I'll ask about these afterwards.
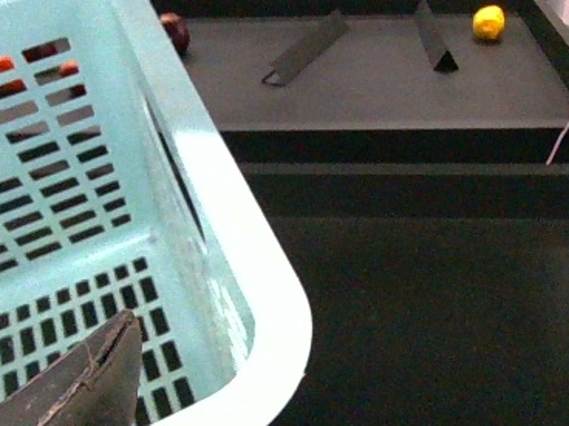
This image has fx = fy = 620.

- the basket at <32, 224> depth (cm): 41
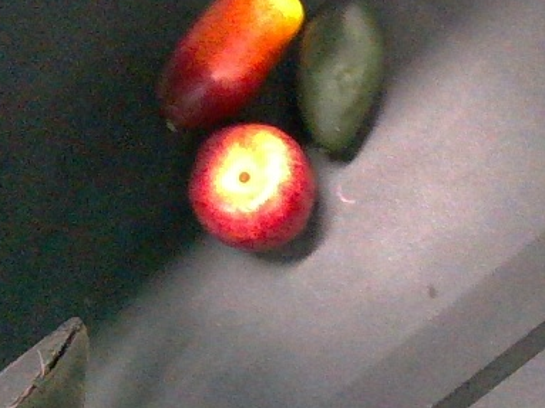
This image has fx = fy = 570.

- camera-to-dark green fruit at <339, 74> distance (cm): 36
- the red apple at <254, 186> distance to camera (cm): 33
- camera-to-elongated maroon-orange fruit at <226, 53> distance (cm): 37
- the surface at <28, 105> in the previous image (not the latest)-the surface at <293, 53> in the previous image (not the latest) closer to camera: surface at <28, 105> in the previous image (not the latest)
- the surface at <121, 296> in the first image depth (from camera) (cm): 44
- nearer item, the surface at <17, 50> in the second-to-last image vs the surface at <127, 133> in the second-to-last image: surface at <17, 50> in the second-to-last image
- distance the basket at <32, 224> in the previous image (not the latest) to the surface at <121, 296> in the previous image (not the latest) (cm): 8
